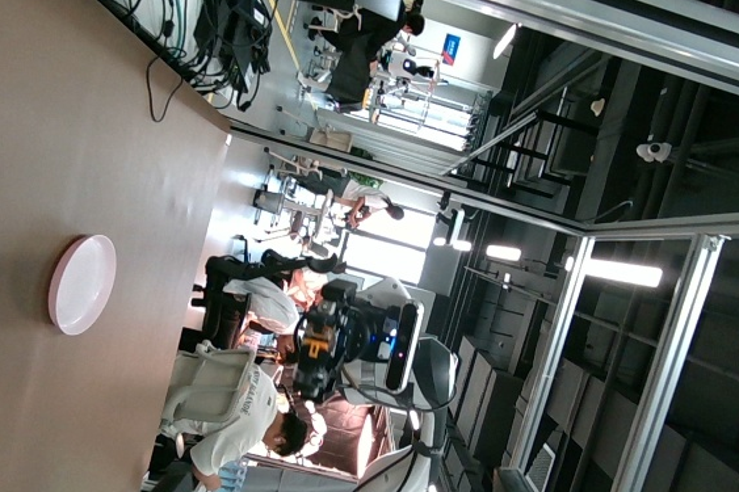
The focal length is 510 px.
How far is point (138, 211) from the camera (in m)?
1.06
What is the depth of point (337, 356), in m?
0.56
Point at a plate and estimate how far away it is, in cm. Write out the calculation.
Location: (84, 272)
Endpoints: (65, 332), (98, 235)
Size in the image = sqrt((98 - 65)^2 + (332 - 235)^2) = 102 px
Real size: about 17.8 cm
Depth = focal length * real size / size in the image = 510 * 17.8 / 102 = 89.0 cm
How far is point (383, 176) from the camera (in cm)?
154.2
